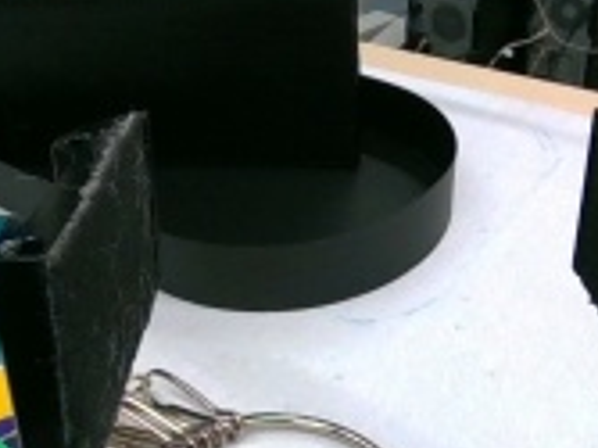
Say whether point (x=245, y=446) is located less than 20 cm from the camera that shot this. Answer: no
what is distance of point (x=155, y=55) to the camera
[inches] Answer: 13.7 in from the camera.
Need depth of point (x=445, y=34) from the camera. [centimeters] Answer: About 163.9 cm.
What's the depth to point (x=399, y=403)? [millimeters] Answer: About 246 mm from the camera.
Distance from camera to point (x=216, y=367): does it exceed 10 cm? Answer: yes
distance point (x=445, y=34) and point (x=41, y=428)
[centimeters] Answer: I get 164.9 cm.
